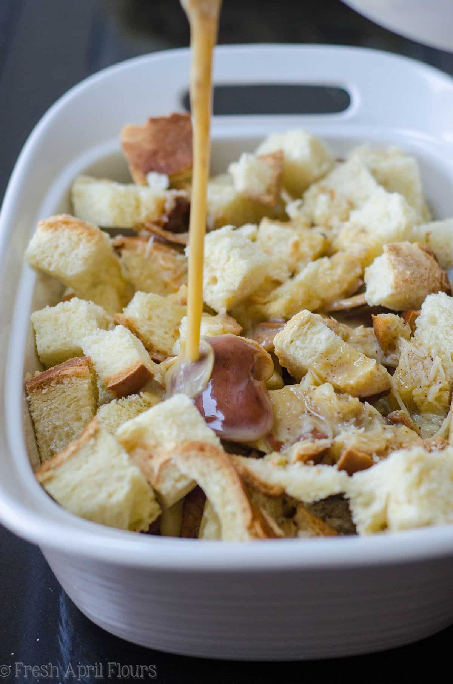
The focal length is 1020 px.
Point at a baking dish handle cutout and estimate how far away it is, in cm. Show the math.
Location: (276, 99)
Edge pixels: (181, 99), (350, 99)
Apparent span = 350 − 181 = 169 px
Actual span ≈ 9.4 cm
Depth = focal length × actual span ÷ apparent span = 1020 × 9.4 ÷ 169 = 56.7 cm
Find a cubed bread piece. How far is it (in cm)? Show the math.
Location: (100, 481)
Edge pixels: (57, 454), (154, 520)
Apparent span = √((154 − 57)² + (520 − 454)²) = 117 px
Actual span ≈ 4.0 cm
Depth = focal length × actual span ÷ apparent span = 1020 × 4.0 ÷ 117 = 34.9 cm
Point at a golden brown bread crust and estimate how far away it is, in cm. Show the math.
Location: (159, 147)
Edge pixels: (127, 158), (191, 135)
Apparent span = √((191 − 127)² + (158 − 135)²) = 68 px
Actual span ≈ 3.2 cm
Depth = focal length × actual span ÷ apparent span = 1020 × 3.2 ÷ 68 = 48.0 cm
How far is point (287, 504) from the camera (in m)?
0.356
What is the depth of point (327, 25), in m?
0.654
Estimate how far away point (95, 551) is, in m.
0.315
